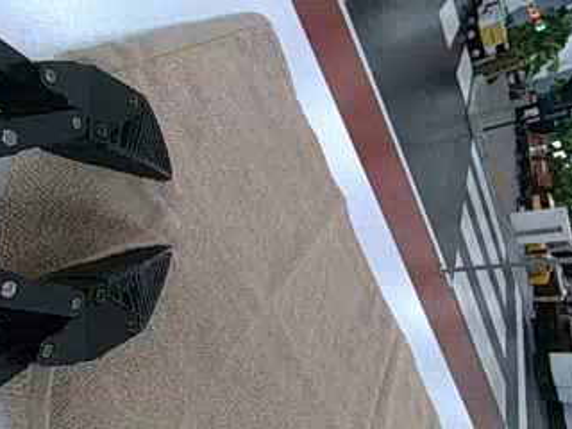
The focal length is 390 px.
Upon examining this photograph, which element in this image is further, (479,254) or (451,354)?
(479,254)

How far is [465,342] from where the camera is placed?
146.54 inches

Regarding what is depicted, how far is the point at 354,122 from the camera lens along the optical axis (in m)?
2.475

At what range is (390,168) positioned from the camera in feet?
9.359

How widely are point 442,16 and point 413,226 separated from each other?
446.1 centimetres

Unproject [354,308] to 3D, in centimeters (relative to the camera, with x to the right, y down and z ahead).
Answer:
(7.5, 10.2, 41.8)

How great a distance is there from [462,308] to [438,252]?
30.49 inches

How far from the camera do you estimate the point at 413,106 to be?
3.666m

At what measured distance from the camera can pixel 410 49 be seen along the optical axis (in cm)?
396.4

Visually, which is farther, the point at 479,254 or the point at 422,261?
the point at 479,254

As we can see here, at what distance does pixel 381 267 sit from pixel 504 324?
20.010 feet

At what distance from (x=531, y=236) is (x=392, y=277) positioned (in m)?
7.512

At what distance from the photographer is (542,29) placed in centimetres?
717.7

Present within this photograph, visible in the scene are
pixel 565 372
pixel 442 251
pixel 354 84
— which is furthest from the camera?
pixel 565 372

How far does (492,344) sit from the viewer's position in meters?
4.643

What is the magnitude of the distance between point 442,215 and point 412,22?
219.8cm

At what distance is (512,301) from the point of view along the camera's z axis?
633.6cm

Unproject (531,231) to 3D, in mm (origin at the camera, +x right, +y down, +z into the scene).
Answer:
(4389, 305, 6669)

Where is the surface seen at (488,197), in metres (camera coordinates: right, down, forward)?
(3.298, -0.275, 6.117)

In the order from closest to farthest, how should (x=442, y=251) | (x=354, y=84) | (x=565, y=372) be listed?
1. (x=354, y=84)
2. (x=442, y=251)
3. (x=565, y=372)

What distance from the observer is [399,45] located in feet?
11.996

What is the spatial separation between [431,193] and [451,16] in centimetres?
450.5

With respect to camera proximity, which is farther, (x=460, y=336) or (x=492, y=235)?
(x=492, y=235)
